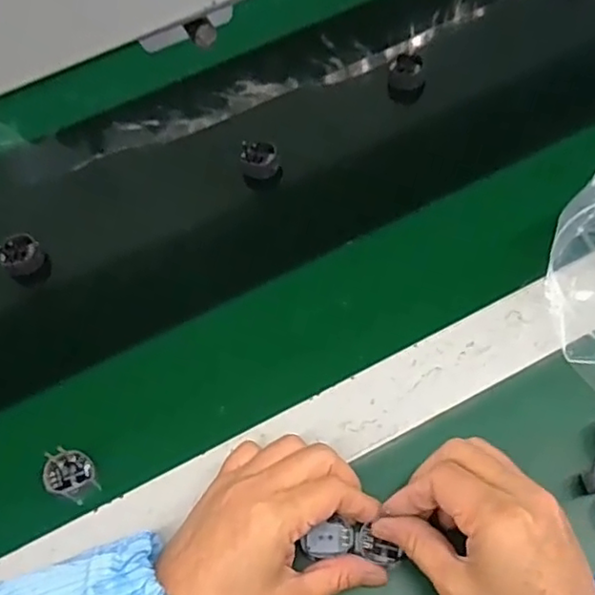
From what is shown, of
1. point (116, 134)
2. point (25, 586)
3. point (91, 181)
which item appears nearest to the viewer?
point (25, 586)

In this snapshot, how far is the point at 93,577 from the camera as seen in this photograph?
281 mm

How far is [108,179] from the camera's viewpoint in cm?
85.1

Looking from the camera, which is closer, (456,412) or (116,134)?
(456,412)

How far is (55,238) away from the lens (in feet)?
2.760

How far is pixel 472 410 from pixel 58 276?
2.132 ft

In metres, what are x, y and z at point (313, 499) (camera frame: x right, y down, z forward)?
(0.008, 0.101, 0.303)

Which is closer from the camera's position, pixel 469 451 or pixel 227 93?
pixel 469 451

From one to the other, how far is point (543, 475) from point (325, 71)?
57.1 cm

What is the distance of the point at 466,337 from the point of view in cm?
40.6

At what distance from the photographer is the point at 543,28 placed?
4.028 ft

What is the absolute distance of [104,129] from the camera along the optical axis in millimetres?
679

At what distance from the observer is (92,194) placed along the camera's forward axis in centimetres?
84.6

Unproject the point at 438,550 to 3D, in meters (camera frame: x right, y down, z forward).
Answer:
(0.069, 0.124, 0.293)

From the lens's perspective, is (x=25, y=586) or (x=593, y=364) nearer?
(x=25, y=586)

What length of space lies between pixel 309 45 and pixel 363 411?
19.45 inches

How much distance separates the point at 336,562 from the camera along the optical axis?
1.030 feet

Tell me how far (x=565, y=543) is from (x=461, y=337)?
0.533 ft

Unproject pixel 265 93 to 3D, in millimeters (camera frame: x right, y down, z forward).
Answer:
(-34, -219, 777)

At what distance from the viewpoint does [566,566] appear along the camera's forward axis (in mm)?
262

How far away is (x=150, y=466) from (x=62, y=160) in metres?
0.397

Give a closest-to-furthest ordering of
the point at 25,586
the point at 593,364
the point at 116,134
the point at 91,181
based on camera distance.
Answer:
1. the point at 25,586
2. the point at 593,364
3. the point at 116,134
4. the point at 91,181

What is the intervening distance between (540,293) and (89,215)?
2.020 ft
